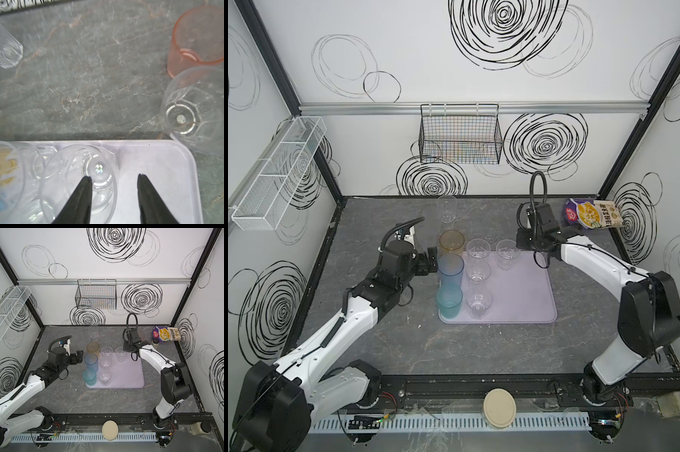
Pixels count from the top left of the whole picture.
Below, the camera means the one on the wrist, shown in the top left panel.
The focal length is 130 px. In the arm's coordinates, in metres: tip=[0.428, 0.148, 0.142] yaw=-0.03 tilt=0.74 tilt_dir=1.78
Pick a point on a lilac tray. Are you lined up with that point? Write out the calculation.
Lilac tray: at (164, 162)
Spot straight below the gripper: (128, 159)
Gap right in the image ≈ 0.055 m
Gap up in the image ≈ -0.004 m
Image right, in the arm's axes = (cos(yaw), sin(yaw)) = (cos(-0.03), sin(-0.03)) = (1.000, -0.030)
Image up, in the arm's axes = (-sin(yaw), cos(yaw)) = (0.030, 1.000)
Move = gap right × image right + gap up × image up = 0.055 × (1.000, -0.030) + (-0.004) × (0.030, 1.000) = (0.055, -0.006) m
New position = tip + move = (0.428, 0.148) + (0.055, -0.006) = (0.483, 0.142) m
Length of the move = √(0.055² + (-0.006)²) = 0.055 m
Lined up (within 0.02 m)? 0.055 ≥ 0.02, so no
